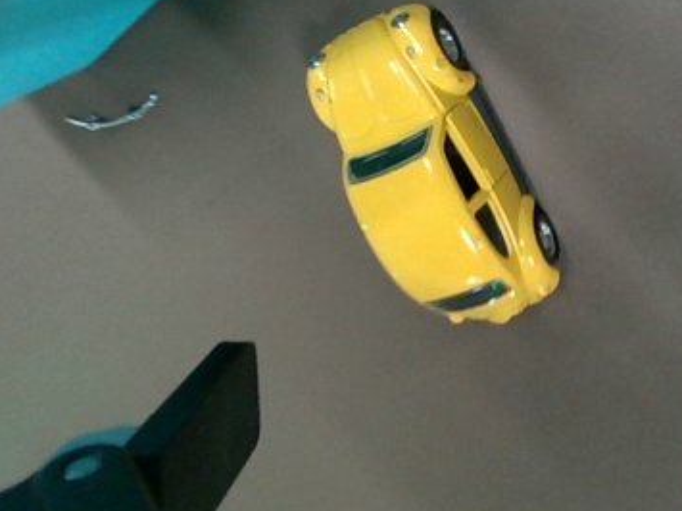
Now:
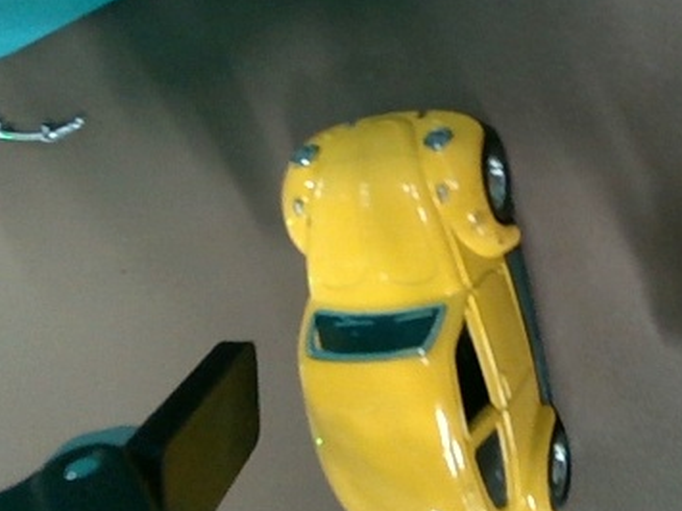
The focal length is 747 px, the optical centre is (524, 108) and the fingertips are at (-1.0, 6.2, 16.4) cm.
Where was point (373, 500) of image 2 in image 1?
[413, 266]
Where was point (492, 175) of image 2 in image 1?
[445, 39]
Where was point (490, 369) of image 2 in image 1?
[473, 163]
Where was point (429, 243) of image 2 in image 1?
[410, 88]
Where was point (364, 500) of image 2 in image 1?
[407, 268]
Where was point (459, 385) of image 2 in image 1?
[452, 171]
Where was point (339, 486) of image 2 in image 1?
[387, 263]
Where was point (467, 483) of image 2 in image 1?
[475, 236]
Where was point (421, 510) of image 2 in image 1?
[449, 265]
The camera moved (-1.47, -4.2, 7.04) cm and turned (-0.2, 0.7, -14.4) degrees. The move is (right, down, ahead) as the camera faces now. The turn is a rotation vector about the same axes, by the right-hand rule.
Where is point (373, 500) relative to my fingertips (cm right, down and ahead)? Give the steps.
Match in image 1: (413, 266)
Lens distortion: small
Corrected for the turn = (413, 266) rotated by (0.2, -0.7, 14.4) degrees = (368, 230)
Shift in y = 230 - 500 = -270 px
Pixels from centre = 230 - 108 = 122 px
Depth = (focal length * move down - pixels from centre * move ahead) / shift = (747 * (-4.2) - 122 * 7.04) / (-270) = (-3137.4 - 858.88) / (-270) = -3996.28 / (-270) = 14.8 cm
Right of the camera = (x - centre x) * depth / focal length = (373 - 524) * 14.8 / 747 = -3.0 cm
Down from the camera = (y - centre y) * depth / focal length = (500 - 108) * 14.8 / 747 = 7.8 cm
Offset = (right, down, depth) - fingertips = (-3.0, 7.8, 14.8) - (-1.0, 6.2, 16.4) = (-2.0, 1.6, -1.6) cm
Is that point where the fingertips would close? maybe
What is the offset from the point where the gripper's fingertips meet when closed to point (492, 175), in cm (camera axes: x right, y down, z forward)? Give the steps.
Match in image 1: (445, 39)
Lens distortion: small
Corrected for the turn = (445, 39) rotated by (0.2, -0.7, 14.4) degrees = (456, 18)
Shift in y = 18 - 175 = -157 px
Pixels from centre = 18 - 108 = -90 px
Depth = (focal length * move down - pixels from centre * move ahead) / shift = (747 * (-4.2) - (-90) * 7.04) / (-157) = (-3137.4 - (-633.6)) / (-157) = -2503.8 / (-157) = 15.9 cm
Right of the camera = (x - centre x) * depth / focal length = (492 - 524) * 15.9 / 747 = -0.7 cm
Down from the camera = (y - centre y) * depth / focal length = (175 - 108) * 15.9 / 747 = 1.4 cm
Offset = (right, down, depth) - fingertips = (-0.7, 1.4, 15.9) - (-1.0, 6.2, 16.4) = (0.3, -4.8, -0.5) cm
Is that point where the fingertips would close? no
